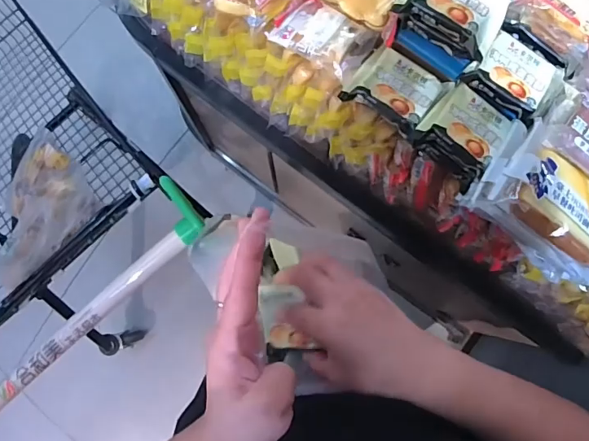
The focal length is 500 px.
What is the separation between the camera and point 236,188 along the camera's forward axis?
1464 millimetres

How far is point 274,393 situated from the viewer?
0.997 ft

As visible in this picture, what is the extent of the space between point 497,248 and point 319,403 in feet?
0.917

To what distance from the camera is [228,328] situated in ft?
1.015

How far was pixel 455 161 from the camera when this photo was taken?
1.583 ft

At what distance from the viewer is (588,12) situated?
384 millimetres

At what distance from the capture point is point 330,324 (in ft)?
1.219

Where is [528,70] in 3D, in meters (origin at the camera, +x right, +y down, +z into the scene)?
(0.234, -0.151, 0.449)

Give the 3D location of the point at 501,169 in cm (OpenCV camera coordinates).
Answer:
(18.4, -4.5, 41.8)

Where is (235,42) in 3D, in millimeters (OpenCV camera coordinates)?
(-68, -190, 515)

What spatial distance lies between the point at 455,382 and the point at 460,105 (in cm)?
26.6

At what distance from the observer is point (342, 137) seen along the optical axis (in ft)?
1.848

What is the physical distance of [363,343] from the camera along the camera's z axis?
36.3cm

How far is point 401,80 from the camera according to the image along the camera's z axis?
0.485 m
